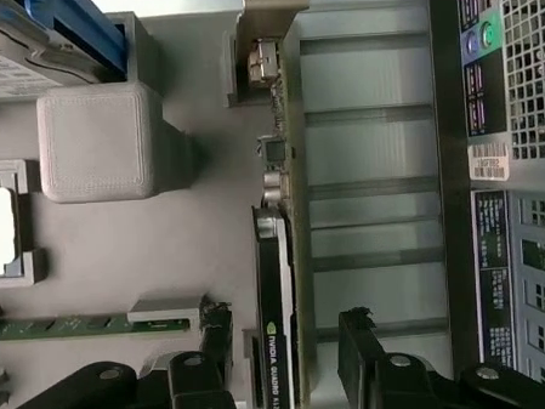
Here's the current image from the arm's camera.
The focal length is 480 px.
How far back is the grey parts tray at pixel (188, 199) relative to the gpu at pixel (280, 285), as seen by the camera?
73 millimeters
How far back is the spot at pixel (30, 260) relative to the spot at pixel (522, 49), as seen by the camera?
47 millimeters
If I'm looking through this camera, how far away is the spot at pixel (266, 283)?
183 millimeters
